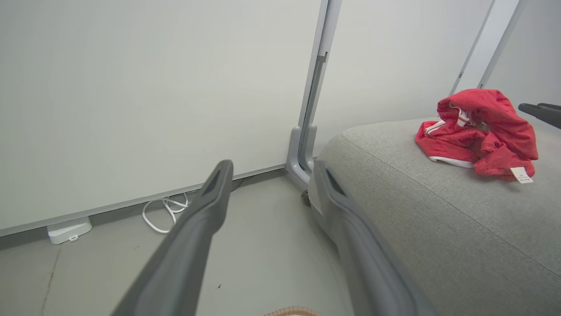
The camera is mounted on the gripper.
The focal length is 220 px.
A straight line from the seat near (438, 210) to the metal panel post near (307, 153) would be 56 centimeters long.
Going straight from the clothing near (477, 131) to pixel (112, 228) covers 90 centimeters.
The depth of the metal panel post near (307, 153) is 88 centimeters.
Out of the clothing near (477, 131) and pixel (100, 77), closest to the camera is the clothing near (477, 131).
